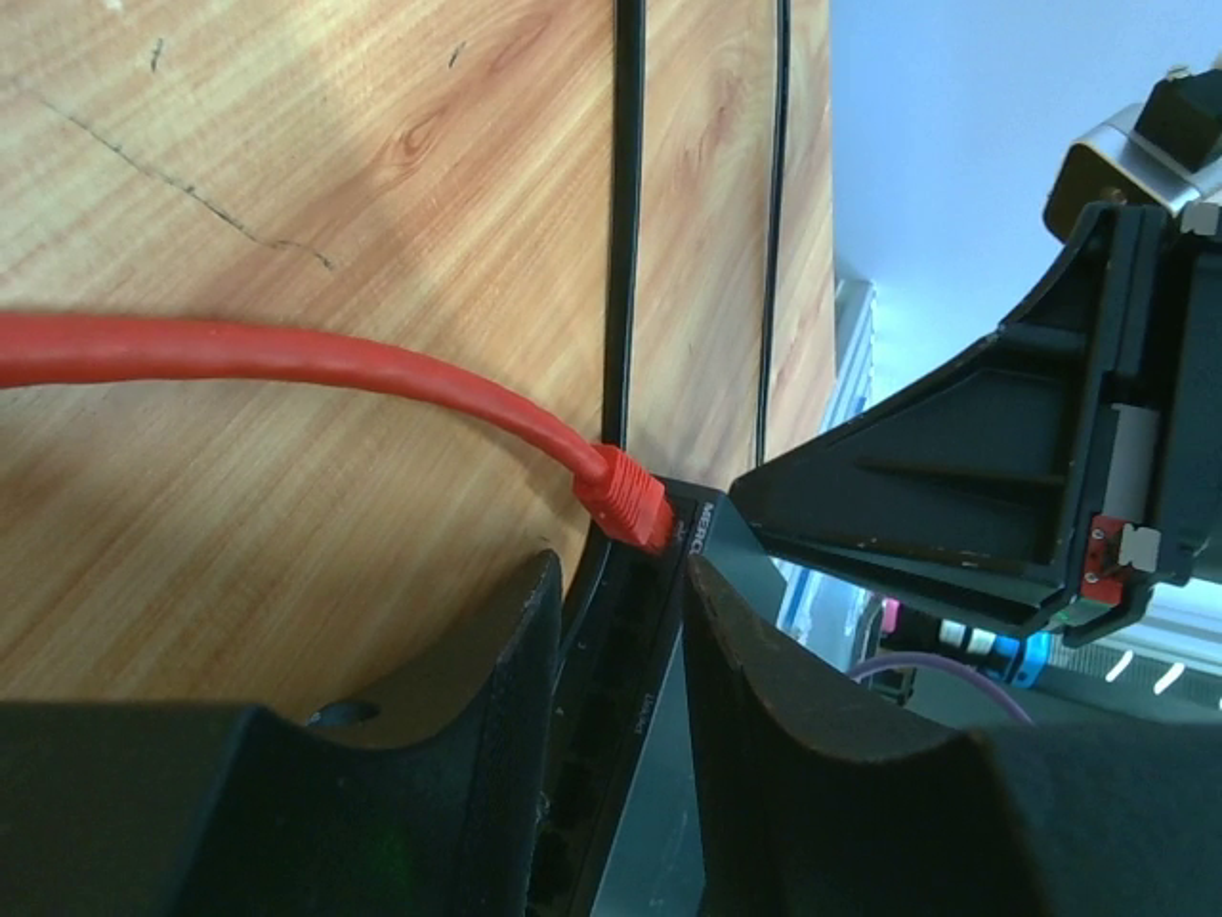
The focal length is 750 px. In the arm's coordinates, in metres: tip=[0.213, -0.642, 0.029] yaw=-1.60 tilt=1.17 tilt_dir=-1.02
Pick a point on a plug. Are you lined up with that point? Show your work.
Plug: pixel (629, 499)
Where the gripper would land if lowered vertically: (557, 551)
Gap right in the picture: about 0.000 m
Gap up in the picture: about 0.015 m
Picture right, in the arm's axes = (cos(yaw), sin(yaw)) = (cos(-1.60), sin(-1.60)) = (-0.029, -1.000)
Picture up, in the arm's axes = (-sin(yaw), cos(yaw)) = (1.000, -0.029)
Move = gap right * picture right + gap up * picture up = 0.000 * (-0.029, -1.000) + 0.015 * (1.000, -0.029) = (0.015, 0.000) m
Target = tip + move = (0.213, -0.642) + (0.015, 0.000) = (0.228, -0.642) m
Distance to move = sqrt(0.015^2 + 0.000^2) = 0.015 m
Lined up (within 0.02 m)? 0.015 < 0.02, so yes
